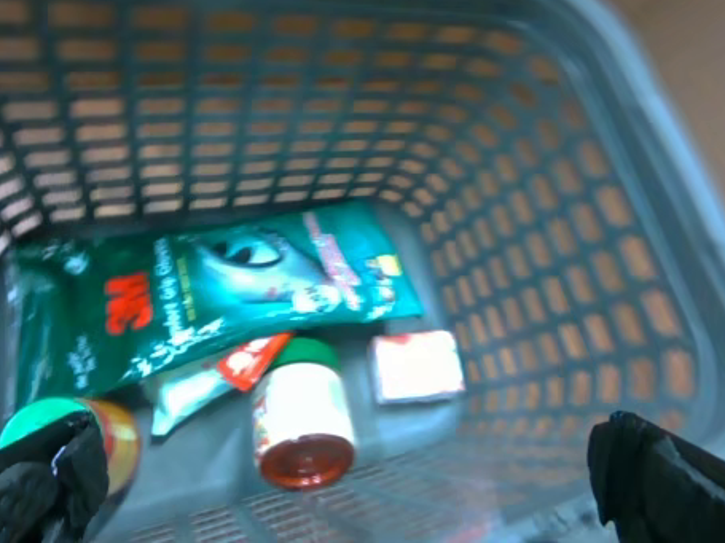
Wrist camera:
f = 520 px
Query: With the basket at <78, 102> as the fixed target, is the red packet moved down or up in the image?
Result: up
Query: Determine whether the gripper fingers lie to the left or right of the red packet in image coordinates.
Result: right
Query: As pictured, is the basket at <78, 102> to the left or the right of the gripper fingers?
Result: left
